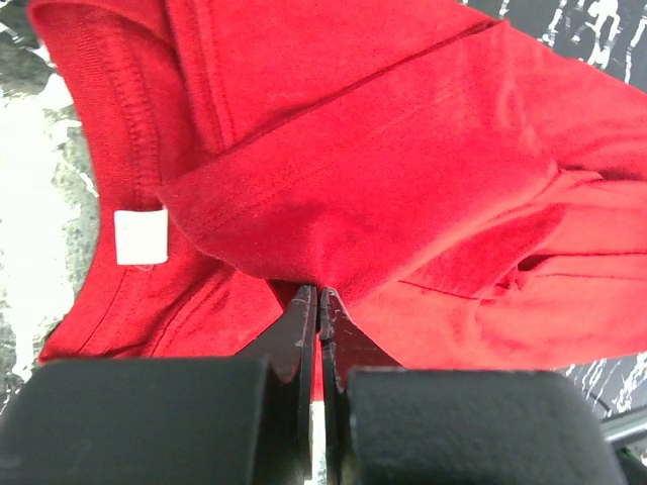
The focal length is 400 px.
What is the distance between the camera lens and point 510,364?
32.8cm

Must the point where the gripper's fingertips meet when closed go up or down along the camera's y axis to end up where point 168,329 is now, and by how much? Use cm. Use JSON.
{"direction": "down", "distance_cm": 2.1}

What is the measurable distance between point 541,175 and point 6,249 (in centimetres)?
26.9

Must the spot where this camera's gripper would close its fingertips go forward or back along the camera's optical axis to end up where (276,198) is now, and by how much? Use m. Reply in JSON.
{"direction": "forward", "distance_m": 0.030}

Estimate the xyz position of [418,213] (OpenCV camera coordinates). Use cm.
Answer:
(4.9, -1.7, 20.7)

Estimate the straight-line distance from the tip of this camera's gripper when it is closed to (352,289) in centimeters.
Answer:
3.6

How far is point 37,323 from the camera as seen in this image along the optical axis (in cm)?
17.1

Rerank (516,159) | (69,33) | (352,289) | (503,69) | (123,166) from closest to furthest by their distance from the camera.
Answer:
(69,33), (123,166), (352,289), (503,69), (516,159)

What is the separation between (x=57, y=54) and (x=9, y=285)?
94 mm

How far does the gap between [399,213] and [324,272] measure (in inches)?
2.35

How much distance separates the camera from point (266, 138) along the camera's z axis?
0.173 meters

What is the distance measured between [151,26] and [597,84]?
0.892ft

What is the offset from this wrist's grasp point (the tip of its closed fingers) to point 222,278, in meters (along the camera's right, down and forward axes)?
(-0.048, -0.004, 0.042)

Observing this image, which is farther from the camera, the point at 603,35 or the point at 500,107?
the point at 603,35

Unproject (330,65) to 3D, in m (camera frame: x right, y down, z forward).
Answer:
(0.002, -0.082, 0.178)

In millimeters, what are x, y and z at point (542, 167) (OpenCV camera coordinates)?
(128, -47, 230)

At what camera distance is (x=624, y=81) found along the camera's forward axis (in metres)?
0.282

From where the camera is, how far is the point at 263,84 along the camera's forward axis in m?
0.170

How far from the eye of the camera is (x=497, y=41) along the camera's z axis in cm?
19.8

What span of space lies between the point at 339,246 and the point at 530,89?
0.155 meters

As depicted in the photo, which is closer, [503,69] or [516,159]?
[503,69]

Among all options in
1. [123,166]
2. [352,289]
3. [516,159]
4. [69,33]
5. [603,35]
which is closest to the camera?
[69,33]

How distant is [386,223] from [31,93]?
0.514 feet

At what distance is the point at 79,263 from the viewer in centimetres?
17.0

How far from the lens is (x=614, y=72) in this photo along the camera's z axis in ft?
0.901

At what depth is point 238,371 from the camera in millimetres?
34

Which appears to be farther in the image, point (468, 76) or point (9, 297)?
point (468, 76)
